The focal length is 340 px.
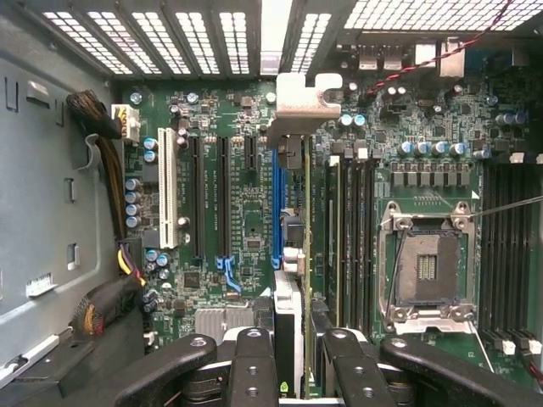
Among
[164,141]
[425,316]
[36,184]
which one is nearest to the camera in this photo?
[36,184]

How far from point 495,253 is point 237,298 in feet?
0.672

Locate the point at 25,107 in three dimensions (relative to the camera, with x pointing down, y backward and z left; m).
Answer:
(-0.047, -0.155, 0.115)

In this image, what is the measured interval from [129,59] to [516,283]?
0.327 meters

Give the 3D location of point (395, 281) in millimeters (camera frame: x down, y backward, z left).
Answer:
(57, -258, -97)

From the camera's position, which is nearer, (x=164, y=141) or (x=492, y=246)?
(x=164, y=141)

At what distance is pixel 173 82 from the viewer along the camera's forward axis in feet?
0.808

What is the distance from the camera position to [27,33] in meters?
0.156

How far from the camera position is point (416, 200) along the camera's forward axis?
25.7 centimetres

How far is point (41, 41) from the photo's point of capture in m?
0.166

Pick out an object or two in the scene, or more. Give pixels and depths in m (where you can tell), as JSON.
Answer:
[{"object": "gpu", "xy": [288, 281]}, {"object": "motherboard", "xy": [238, 213], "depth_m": 0.253}]

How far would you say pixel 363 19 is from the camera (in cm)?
20.1

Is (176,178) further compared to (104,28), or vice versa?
(176,178)

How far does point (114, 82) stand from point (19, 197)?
127 mm

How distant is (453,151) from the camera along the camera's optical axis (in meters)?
0.253

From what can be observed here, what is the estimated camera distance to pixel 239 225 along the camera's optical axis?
254 mm

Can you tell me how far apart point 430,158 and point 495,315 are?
13.4cm

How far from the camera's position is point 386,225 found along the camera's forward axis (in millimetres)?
255
